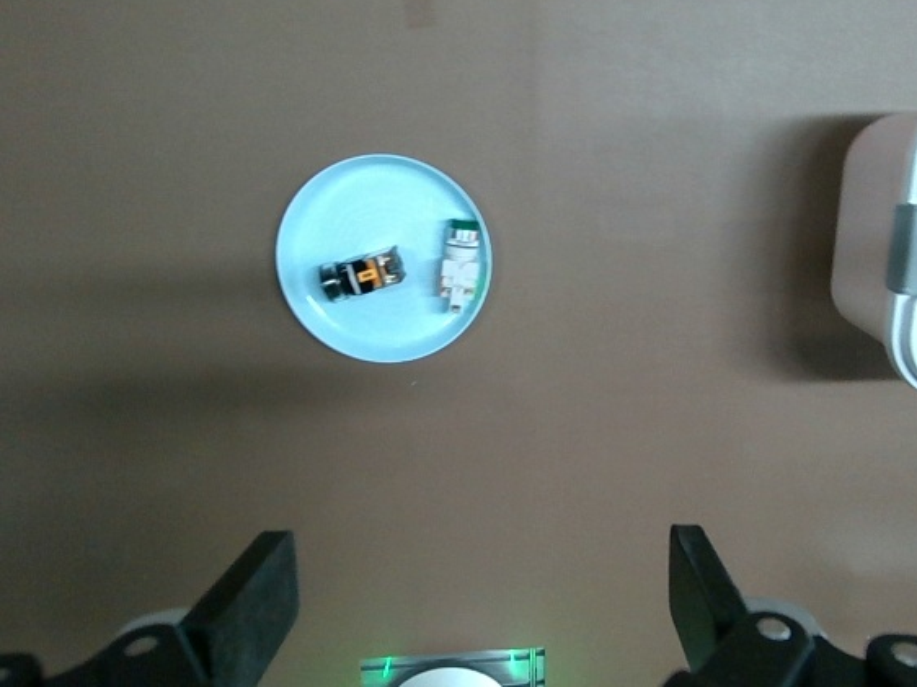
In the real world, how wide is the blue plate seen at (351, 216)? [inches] Roughly 7.4 inches.
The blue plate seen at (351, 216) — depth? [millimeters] Roughly 556 millimeters.
